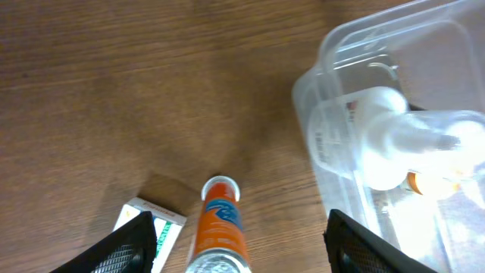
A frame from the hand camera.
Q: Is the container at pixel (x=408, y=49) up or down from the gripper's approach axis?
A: up
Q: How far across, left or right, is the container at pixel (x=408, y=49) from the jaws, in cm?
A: right by 16.7 centimeters
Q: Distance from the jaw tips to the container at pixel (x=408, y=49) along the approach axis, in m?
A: about 0.189 meters
